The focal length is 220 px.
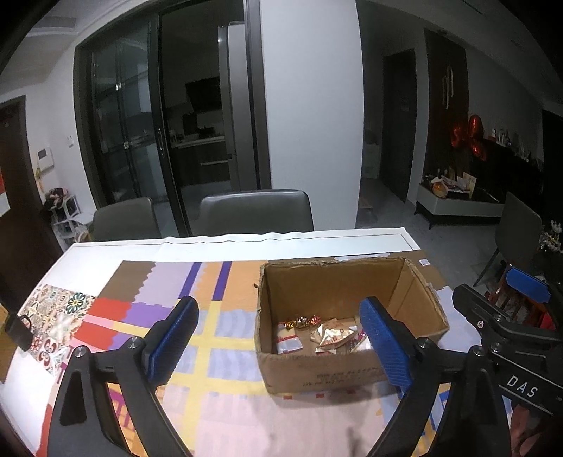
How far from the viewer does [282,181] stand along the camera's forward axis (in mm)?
1339

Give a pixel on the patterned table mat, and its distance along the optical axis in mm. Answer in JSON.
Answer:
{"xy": [230, 326], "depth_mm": 391}

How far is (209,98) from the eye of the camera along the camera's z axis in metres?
2.754

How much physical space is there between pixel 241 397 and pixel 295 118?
128.4cm

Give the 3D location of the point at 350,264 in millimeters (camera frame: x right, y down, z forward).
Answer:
(107, 37, 308)

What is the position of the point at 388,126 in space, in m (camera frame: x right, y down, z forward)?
(1.666, -1.707, 2.647)

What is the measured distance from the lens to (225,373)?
0.999 ft

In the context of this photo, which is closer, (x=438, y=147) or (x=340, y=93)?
(x=340, y=93)

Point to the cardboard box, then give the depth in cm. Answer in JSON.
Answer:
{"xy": [317, 373], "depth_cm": 21.2}

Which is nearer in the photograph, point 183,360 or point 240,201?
point 183,360

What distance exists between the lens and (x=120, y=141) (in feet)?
4.023

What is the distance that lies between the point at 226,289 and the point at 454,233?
8.219 ft

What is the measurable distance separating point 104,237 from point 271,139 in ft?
3.425

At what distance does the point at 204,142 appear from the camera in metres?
2.934

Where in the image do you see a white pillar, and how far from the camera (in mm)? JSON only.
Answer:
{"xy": [311, 105], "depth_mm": 1075}

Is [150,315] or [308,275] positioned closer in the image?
[308,275]

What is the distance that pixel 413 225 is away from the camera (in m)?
2.027

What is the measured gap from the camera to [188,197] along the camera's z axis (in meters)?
2.858

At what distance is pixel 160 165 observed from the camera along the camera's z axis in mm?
1341

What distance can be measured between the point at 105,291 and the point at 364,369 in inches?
25.68
